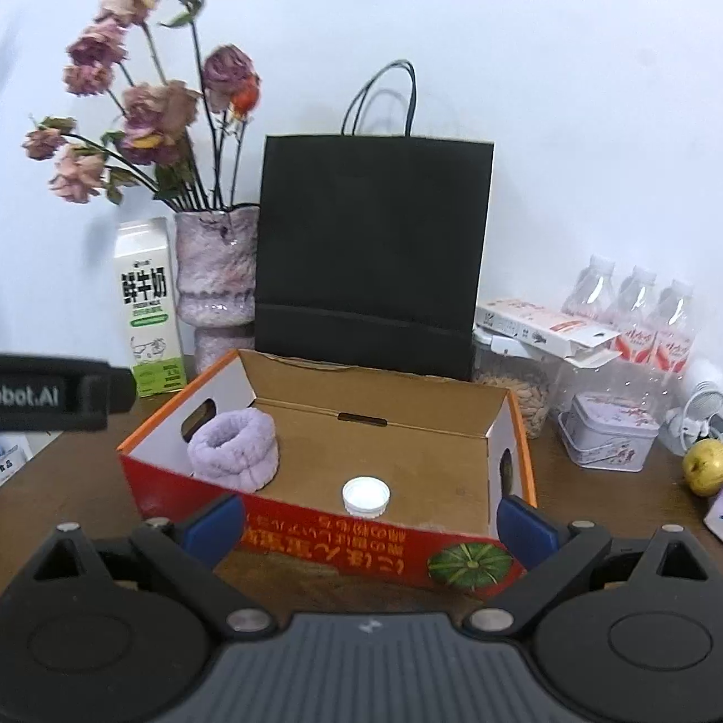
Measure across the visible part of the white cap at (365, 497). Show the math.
Actual span ≈ 4.1 cm
Edges: (342, 497), (389, 497)
Apparent span = 389 - 342 = 47 px
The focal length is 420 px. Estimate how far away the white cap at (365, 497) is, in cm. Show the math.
Distance = focal length * actual span / apparent span = 420 * 4.1 / 47 = 36.6 cm
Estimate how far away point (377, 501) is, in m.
0.354
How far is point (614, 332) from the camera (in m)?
0.402
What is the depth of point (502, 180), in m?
0.444
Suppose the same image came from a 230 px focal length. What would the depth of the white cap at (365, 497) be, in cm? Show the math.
Distance = focal length * actual span / apparent span = 230 * 4.1 / 47 = 20.1 cm
